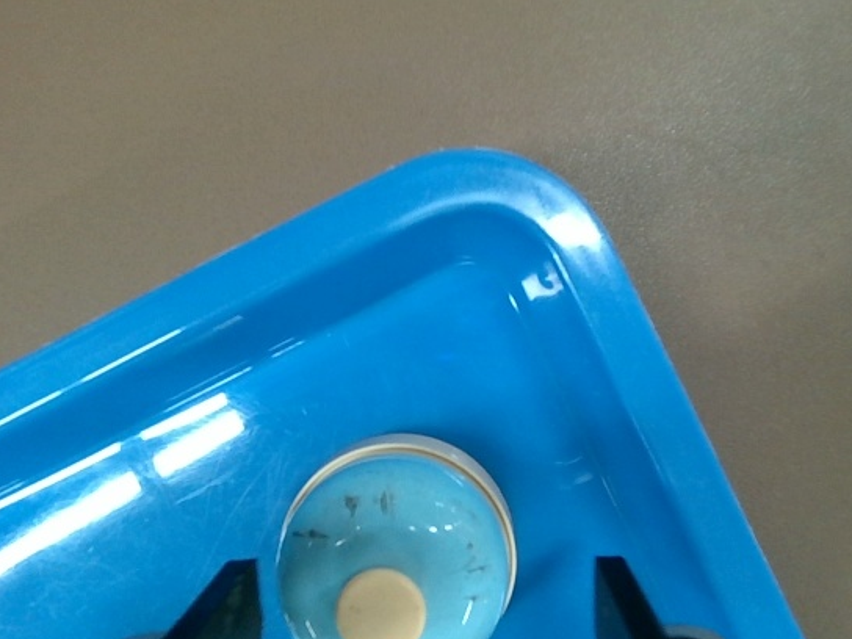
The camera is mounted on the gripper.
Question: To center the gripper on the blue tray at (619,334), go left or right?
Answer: Right

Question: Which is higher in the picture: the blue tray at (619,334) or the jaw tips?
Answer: The blue tray at (619,334)

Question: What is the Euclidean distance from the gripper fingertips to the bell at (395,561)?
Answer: 0.031 m

